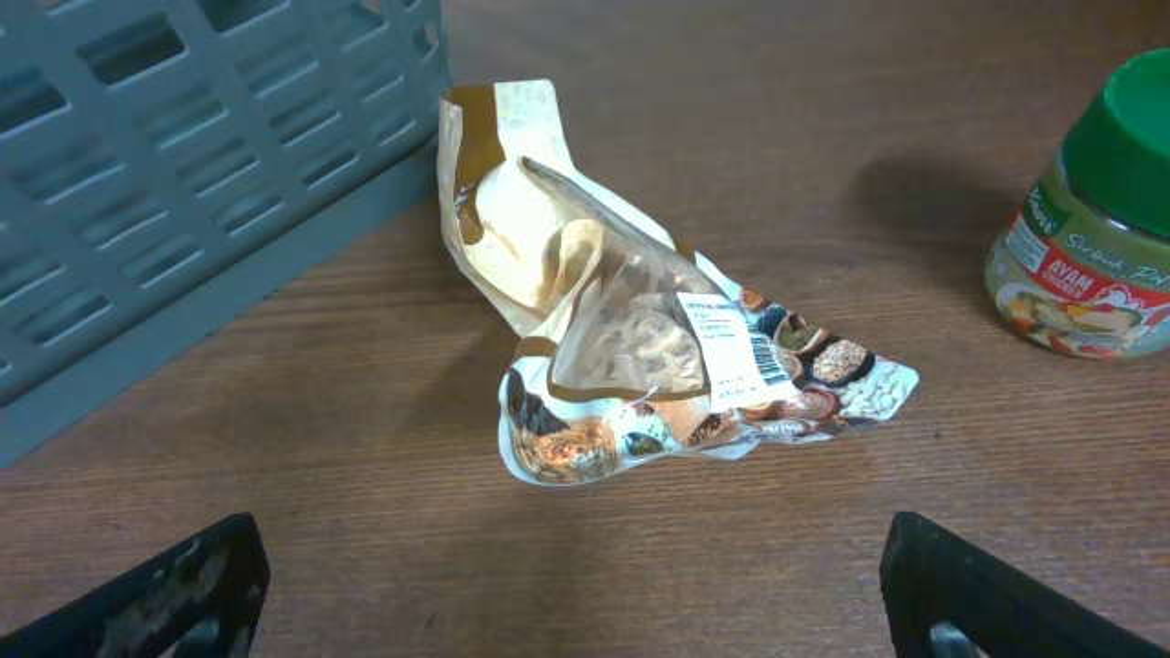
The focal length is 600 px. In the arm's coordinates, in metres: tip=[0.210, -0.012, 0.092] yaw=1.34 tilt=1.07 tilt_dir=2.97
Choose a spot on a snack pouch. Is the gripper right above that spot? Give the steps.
Snack pouch: pixel (668, 366)
Spot straight below the gripper: (613, 647)
Gap right in the picture ≈ 0.020 m
Gap up in the picture ≈ 0.066 m
Picture right, in the arm's axes = (cos(yaw), sin(yaw)) = (cos(1.34), sin(1.34)) = (0.229, 0.973)
Picture up, in the arm's axes = (-sin(yaw), cos(yaw)) = (-0.973, 0.229)
Move = gap right × picture right + gap up × picture up = 0.020 × (0.229, 0.973) + 0.066 × (-0.973, 0.229) = (-0.060, 0.035) m
Target = tip + move = (0.210, -0.012) + (-0.060, 0.035) = (0.150, 0.023) m
Distance to move = √((-0.060)² + 0.035²) = 0.069 m
Lined up (within 0.02 m)? 0.069 ≥ 0.02, so no
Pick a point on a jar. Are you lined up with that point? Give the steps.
Jar: pixel (1079, 262)
Spot straight below the gripper: (613, 647)
Gap right in the picture ≈ 0.158 m
Gap up in the picture ≈ 0.105 m
Picture right, in the arm's axes = (cos(yaw), sin(yaw)) = (cos(1.34), sin(1.34)) = (0.229, 0.973)
Picture up, in the arm's axes = (-sin(yaw), cos(yaw)) = (-0.973, 0.229)
Move = gap right × picture right + gap up × picture up = 0.158 × (0.229, 0.973) + 0.105 × (-0.973, 0.229) = (-0.066, 0.178) m
Target = tip + move = (0.210, -0.012) + (-0.066, 0.178) = (0.144, 0.166) m
Distance to move = √((-0.066)² + 0.178²) = 0.190 m
Lined up (within 0.02 m)? 0.190 ≥ 0.02, so no
